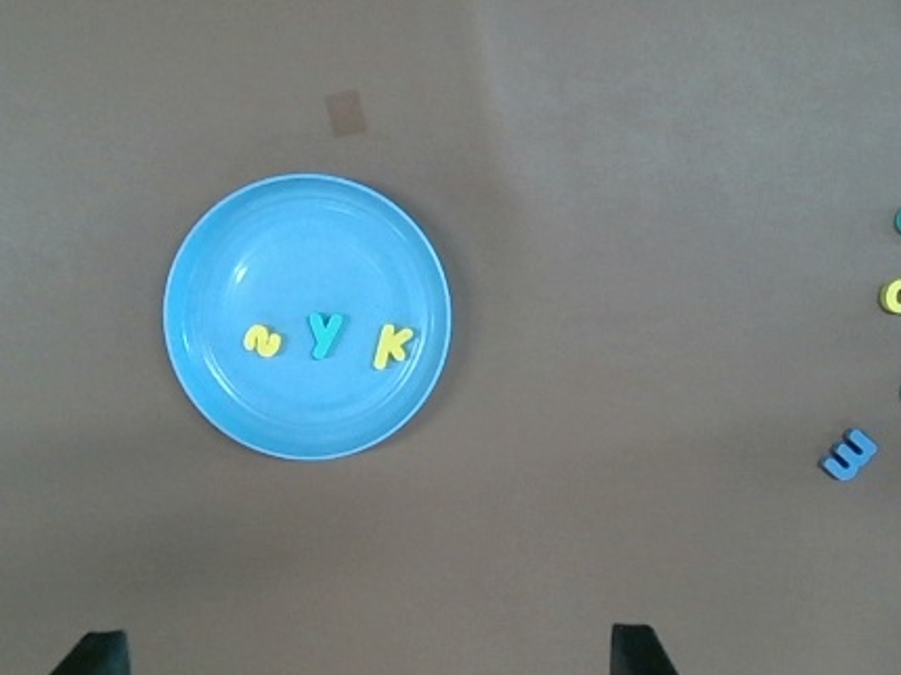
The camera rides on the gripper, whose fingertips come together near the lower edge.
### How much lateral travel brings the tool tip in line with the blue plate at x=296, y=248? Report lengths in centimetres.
8.2 centimetres to the left

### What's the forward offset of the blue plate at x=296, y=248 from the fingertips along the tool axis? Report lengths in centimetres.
around 42.0 centimetres

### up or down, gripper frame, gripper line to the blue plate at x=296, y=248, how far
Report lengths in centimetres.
8.8 centimetres up

